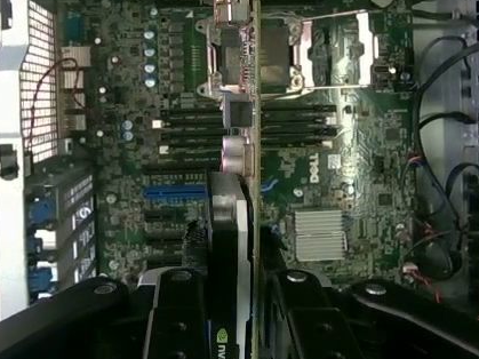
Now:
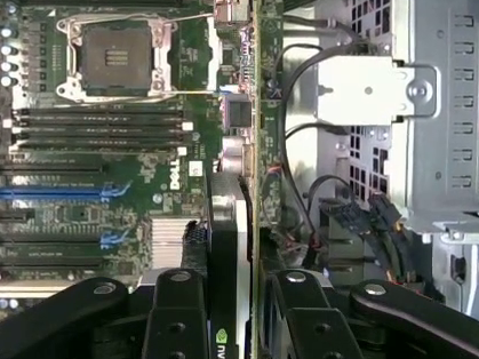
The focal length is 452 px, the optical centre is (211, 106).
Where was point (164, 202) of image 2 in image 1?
[304, 196]
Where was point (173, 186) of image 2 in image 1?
[312, 180]
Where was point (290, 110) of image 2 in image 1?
[421, 101]
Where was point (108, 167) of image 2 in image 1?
hidden
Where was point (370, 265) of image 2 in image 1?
out of view
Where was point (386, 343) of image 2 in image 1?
on the gripper
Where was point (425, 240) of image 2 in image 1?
out of view
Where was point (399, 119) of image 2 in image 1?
out of view
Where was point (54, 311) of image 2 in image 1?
on the gripper
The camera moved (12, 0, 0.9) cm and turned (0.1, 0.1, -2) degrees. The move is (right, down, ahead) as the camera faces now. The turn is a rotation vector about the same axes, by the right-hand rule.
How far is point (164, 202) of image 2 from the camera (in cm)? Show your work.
Same point in image 1: (304, 196)
Lens distortion: small
With the camera's turn undone = (304, 196) rotated by (-0.1, -0.1, 2) degrees = (300, 200)
Disparity in x = 300 - 164 = 136 px
Pixels from centre = 300 - 211 = 89 px
Depth = (focal length · move right - pixels from centre · move ahead) / disparity = (452 · 12 - 89 · 0.9) / 136 = (5424 - 80.1) / 136 = 5343.9 / 136 = 39.3 cm
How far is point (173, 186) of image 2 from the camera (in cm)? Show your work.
Same point in image 1: (312, 180)
Lens distortion: small
With the camera's turn undone = (312, 180) rotated by (-0.1, -0.1, 2) degrees = (309, 184)
Disparity in x = 309 - 173 = 136 px
Pixels from centre = 309 - 211 = 98 px
Depth = (focal length · move right - pixels from centre · move ahead) / disparity = (452 · 12 - 98 · 0.9) / 136 = (5424 - 88.2) / 136 = 5335.8 / 136 = 39.2 cm
